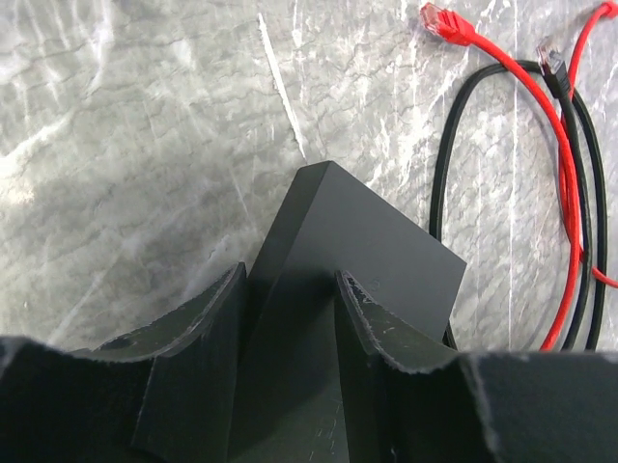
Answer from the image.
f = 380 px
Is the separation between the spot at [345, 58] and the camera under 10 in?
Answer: Yes.
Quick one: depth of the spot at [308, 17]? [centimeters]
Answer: I'd say 17.2 cm.
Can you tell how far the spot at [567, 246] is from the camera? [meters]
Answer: Depth: 0.316 m.
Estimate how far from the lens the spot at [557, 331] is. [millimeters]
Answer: I'd say 296 mm.
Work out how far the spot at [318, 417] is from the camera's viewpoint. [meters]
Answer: About 0.153 m.
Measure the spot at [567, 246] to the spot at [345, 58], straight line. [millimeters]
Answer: About 259 mm, straight-line.
